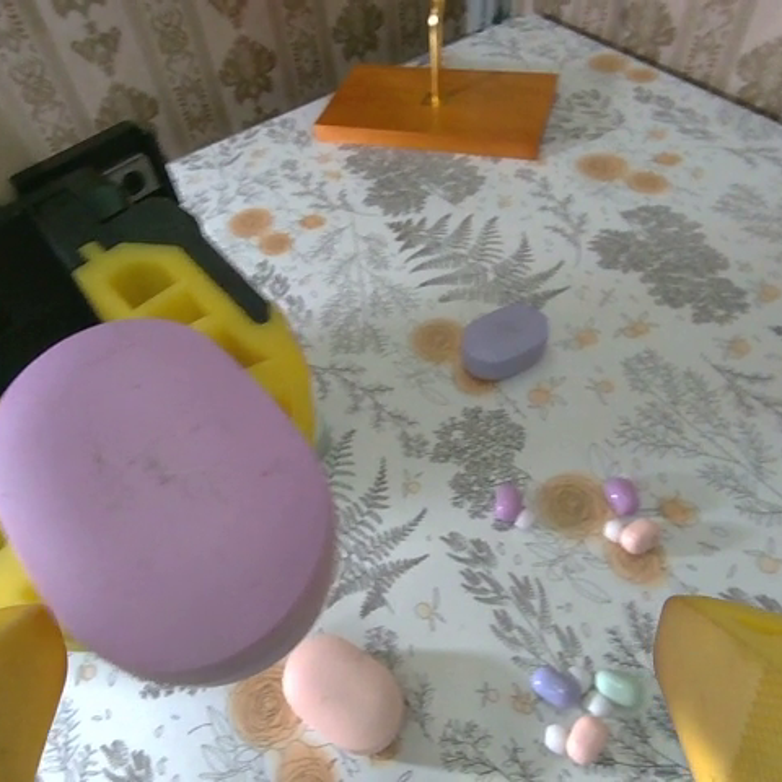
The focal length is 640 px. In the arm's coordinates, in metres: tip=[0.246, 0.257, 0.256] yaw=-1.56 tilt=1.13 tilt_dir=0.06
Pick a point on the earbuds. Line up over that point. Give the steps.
Earbuds: pixel (587, 743)
Where the gripper would land: below the picture
Offset right in the picture: about 0.076 m
Offset up in the picture: about 0.023 m
Picture right, in the arm's axes = (cos(yaw), sin(yaw)) = (cos(-1.56), sin(-1.56)) = (0.011, -1.000)
Picture up, in the arm's axes = (-sin(yaw), cos(yaw)) = (1.000, 0.011)
Move = offset right * picture right + offset up * picture up = 0.076 * (0.011, -1.000) + 0.023 * (1.000, 0.011) = (0.024, -0.076) m
New position = tip + move = (0.246, 0.257) + (0.024, -0.076) = (0.270, 0.181) m
Distance to move = sqrt(0.024^2 + (-0.076)^2) = 0.080 m
Already lined up (within 0.02 m)? 0.080 >= 0.02, so no
